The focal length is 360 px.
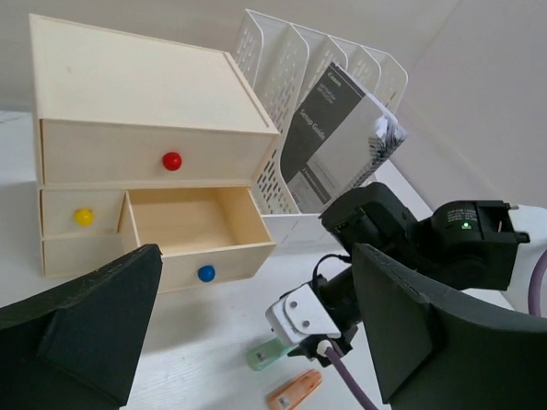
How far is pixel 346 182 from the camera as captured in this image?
22.65 inches

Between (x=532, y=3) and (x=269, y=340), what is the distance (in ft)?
2.703

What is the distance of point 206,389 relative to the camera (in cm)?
41.7

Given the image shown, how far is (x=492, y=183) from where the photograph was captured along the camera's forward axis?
2.669 ft

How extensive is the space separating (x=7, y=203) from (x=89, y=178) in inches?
8.82

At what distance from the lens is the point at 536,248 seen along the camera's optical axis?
0.297 metres

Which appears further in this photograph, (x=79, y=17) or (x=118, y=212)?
(x=79, y=17)

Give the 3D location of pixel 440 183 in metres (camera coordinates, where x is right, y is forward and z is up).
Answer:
(0.422, 0.914, 0.055)

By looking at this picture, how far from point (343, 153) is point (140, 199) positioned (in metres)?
0.317

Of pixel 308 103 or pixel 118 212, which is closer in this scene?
pixel 118 212

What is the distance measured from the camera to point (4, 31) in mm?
520

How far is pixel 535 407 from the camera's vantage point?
52 millimetres

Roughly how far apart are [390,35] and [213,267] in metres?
0.721

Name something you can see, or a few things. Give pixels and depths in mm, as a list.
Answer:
- cream drawer box (146,124): 319 mm

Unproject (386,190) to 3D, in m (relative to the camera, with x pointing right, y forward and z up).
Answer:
(0.108, 0.348, 0.014)

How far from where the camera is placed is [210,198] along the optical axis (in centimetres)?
50.1

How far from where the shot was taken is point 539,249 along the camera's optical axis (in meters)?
0.297

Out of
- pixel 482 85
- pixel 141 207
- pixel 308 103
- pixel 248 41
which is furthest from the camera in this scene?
pixel 482 85
